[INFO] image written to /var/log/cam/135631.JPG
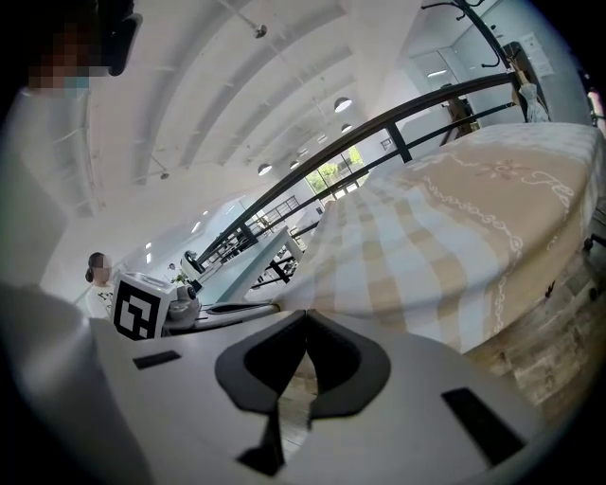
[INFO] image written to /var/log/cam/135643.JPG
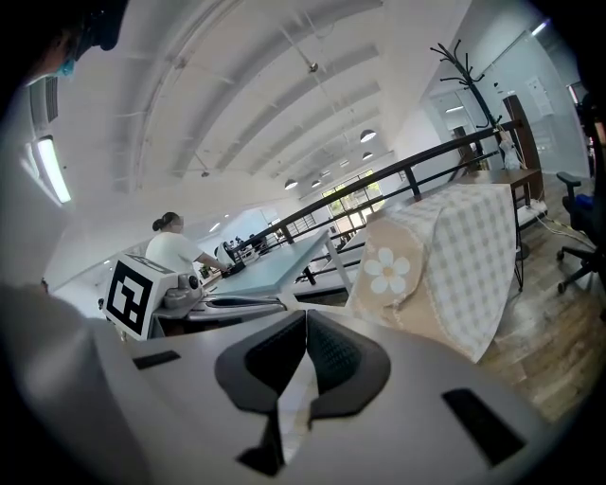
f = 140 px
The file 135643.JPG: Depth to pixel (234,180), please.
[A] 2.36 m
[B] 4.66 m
B
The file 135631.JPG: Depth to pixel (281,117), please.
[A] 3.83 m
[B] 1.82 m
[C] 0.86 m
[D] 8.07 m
A
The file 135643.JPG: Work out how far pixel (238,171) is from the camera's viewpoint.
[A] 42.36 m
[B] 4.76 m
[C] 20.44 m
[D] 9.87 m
B
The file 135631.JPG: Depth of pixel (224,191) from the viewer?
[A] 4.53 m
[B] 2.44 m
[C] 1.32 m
A
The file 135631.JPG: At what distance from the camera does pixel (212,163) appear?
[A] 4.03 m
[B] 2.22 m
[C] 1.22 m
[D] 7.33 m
A
